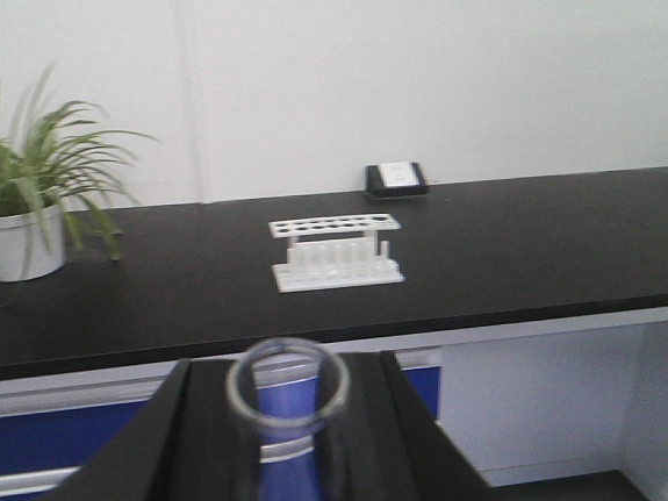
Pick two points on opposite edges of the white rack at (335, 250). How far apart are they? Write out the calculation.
Physical size ≈ 12.9 cm
Opposite edges: (333, 216), (339, 286)
Size in pixels = √((339 − 333)² + (286 − 216)²) = 70 px
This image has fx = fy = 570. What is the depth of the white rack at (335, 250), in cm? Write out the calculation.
Distance from the camera = focal length × physical size ÷ size in pixels = 570 × 12.9 ÷ 70 = 105.0 cm
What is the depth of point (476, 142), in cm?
156.0
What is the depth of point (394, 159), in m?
1.539
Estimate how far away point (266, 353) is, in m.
0.107
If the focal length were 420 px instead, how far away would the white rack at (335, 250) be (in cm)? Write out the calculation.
Distance from the camera = focal length × physical size ÷ size in pixels = 420 × 12.9 ÷ 70 = 77.4 cm
